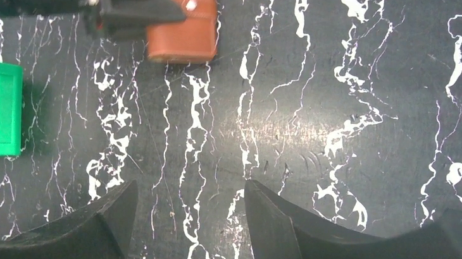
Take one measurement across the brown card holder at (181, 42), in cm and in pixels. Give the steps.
Actual size ≈ 7.3 cm
Edge pixels: (147, 29), (215, 29)
Size in the image = 215 − 147 = 68 px
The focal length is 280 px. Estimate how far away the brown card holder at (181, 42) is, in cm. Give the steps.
Distance = focal length × actual size / size in the image = 280 × 7.3 / 68 = 30.1 cm
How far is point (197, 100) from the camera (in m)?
0.324
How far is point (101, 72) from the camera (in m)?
0.362
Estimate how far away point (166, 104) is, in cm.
33.5
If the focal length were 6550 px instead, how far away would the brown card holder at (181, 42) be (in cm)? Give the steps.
Distance = focal length × actual size / size in the image = 6550 × 7.3 / 68 = 703.2 cm
